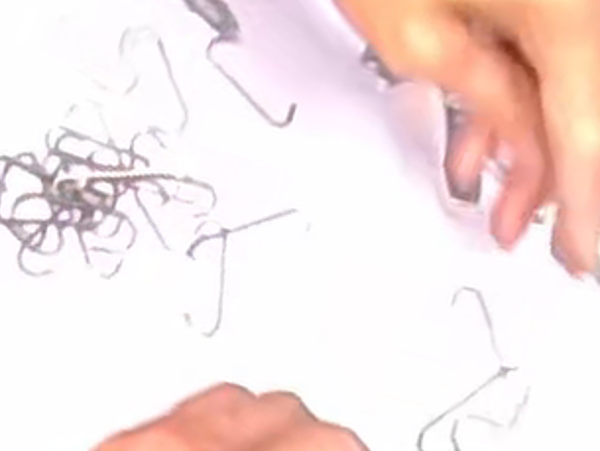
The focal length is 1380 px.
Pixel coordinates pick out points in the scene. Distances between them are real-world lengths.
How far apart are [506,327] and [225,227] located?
0.308 feet

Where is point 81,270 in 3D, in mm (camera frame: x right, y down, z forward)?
(-70, 15, 440)

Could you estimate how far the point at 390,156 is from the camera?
1.545ft

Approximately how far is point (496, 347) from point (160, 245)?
11.0cm

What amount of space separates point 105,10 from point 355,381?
159mm

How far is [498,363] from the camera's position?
0.442m

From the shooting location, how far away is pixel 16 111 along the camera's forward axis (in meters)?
0.461

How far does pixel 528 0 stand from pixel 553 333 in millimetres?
130

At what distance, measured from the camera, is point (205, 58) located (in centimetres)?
48.0

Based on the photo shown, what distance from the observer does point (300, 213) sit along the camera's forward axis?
45.6 centimetres

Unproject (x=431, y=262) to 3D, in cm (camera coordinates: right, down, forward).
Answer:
(4.2, 1.2, 45.6)

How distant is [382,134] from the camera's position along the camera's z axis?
0.474 metres

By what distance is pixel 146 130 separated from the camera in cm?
46.5

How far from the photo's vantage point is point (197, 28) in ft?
1.592

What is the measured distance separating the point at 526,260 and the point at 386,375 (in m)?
0.061

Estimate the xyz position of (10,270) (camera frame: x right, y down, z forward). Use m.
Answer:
(-0.093, 0.015, 0.437)

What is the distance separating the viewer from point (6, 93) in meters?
0.465
